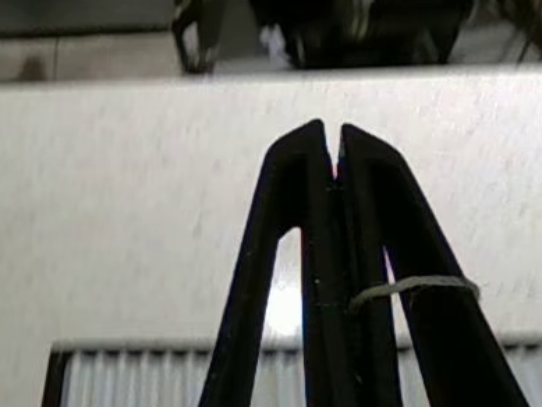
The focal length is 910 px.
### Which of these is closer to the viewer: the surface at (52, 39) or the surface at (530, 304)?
the surface at (530, 304)

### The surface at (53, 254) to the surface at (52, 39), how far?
1.598 meters

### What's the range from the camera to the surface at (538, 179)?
0.454 meters

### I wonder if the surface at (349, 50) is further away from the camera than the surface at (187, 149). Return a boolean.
true

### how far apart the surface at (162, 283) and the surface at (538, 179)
0.194 meters

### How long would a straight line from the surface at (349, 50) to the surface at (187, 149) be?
0.989 meters

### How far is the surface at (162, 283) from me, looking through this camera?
0.403 meters

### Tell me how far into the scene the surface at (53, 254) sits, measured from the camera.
0.412 meters

